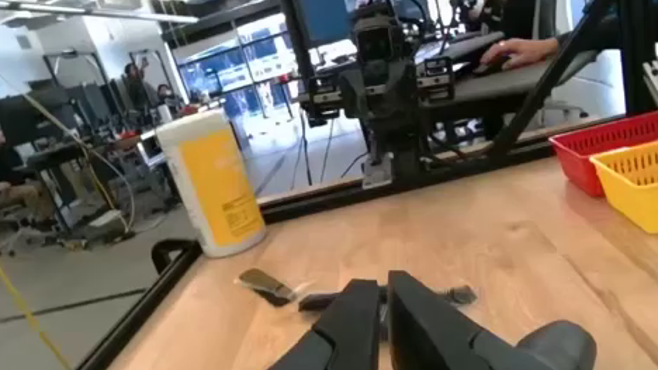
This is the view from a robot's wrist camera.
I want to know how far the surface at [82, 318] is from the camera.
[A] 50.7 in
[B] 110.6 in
[B]
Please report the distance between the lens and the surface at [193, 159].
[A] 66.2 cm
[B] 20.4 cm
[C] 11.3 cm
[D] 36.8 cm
[A]
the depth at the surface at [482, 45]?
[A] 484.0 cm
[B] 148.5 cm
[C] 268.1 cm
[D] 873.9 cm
[B]
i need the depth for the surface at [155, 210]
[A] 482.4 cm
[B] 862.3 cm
[A]
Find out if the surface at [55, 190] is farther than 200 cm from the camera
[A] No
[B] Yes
[B]
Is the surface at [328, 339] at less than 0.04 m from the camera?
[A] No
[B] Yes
[A]
